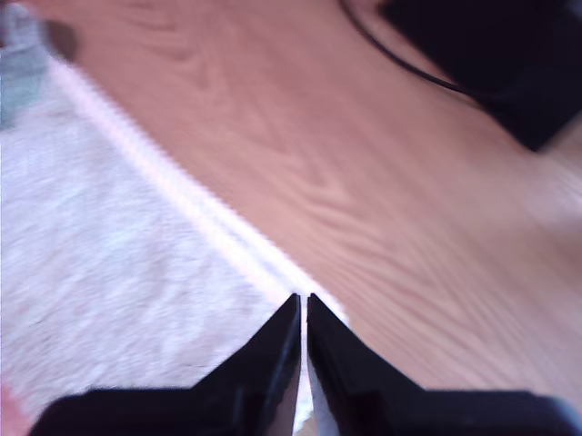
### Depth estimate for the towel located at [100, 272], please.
~22.2cm

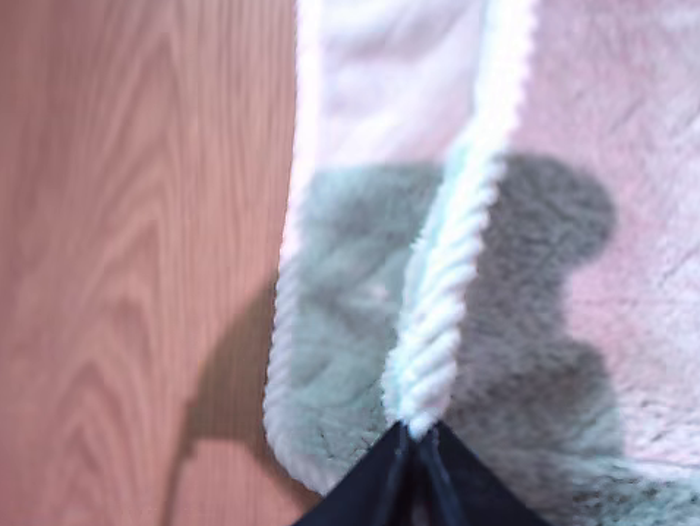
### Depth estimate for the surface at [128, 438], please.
~25.4cm

